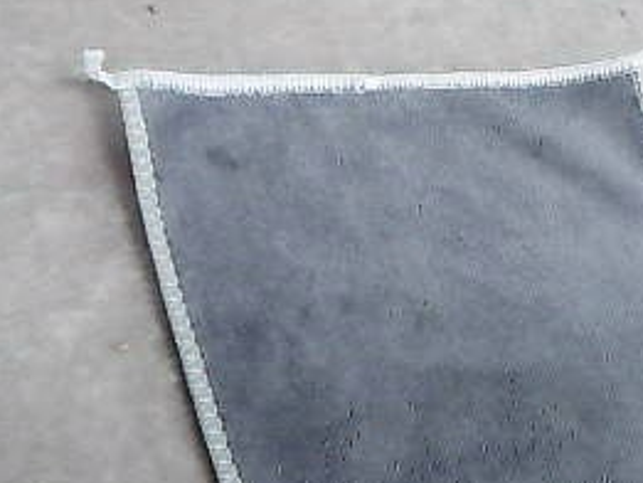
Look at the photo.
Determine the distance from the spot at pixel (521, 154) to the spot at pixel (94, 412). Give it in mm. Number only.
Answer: 203
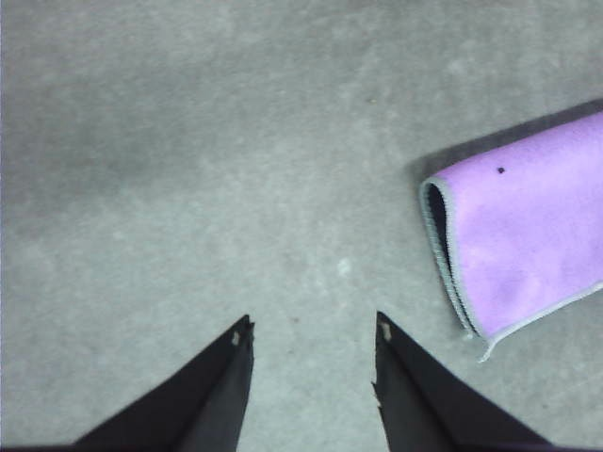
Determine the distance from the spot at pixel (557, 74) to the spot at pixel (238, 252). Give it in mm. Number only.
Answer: 246
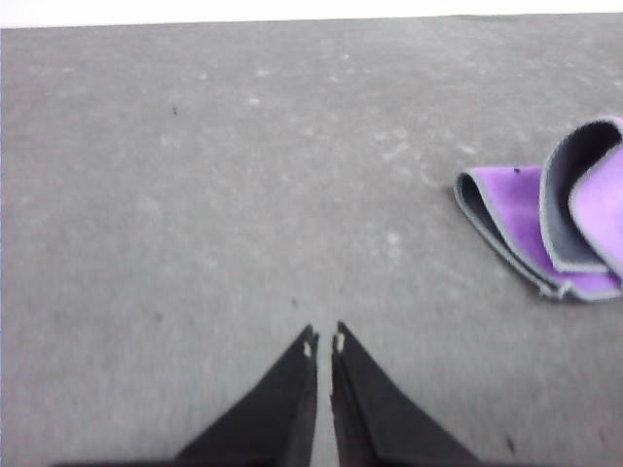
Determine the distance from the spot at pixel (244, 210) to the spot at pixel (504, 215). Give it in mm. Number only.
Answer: 178
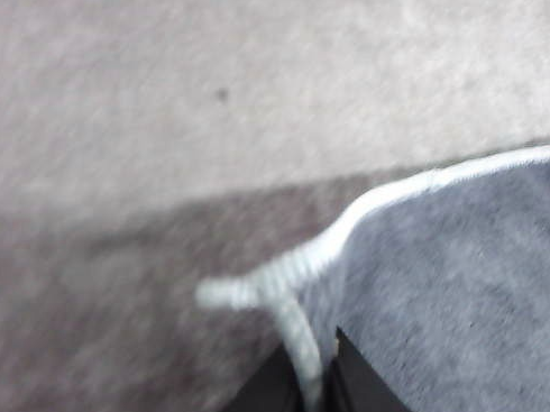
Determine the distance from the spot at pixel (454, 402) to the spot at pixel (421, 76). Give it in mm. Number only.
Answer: 112
